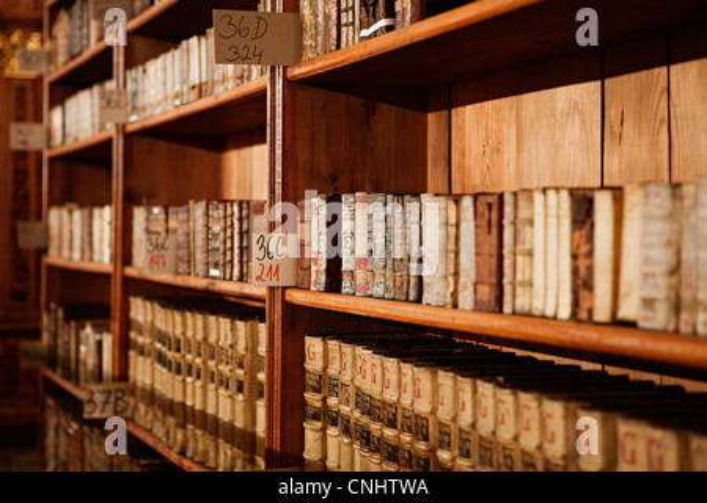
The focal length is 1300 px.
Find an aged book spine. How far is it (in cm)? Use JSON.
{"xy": [225, 393], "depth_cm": 279.8}
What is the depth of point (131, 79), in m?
3.394
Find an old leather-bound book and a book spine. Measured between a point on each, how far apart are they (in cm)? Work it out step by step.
Old leather-bound book: pixel (582, 253), depth ≈ 184.5 cm
Book spine: pixel (659, 258), depth ≈ 175.4 cm
Gap across the image ≈ 8.8 cm
Depth gap = 184.5 − 175.4 = 9.1 cm
Straight-line distance = √(gap across the image² + depth gap²) = √(8.8² + 9.1²) = 12.7 cm
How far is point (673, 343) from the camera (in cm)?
170.3
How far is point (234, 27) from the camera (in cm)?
244.3
